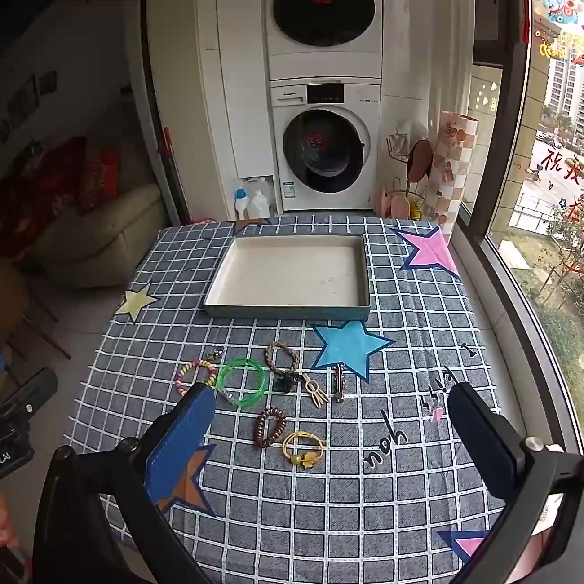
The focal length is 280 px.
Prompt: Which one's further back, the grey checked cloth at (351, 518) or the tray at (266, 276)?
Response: I'd go with the tray.

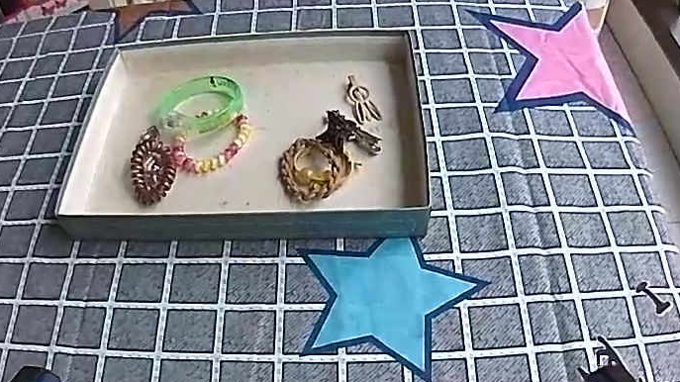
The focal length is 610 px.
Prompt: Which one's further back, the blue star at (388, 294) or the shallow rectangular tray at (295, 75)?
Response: I'd go with the shallow rectangular tray.

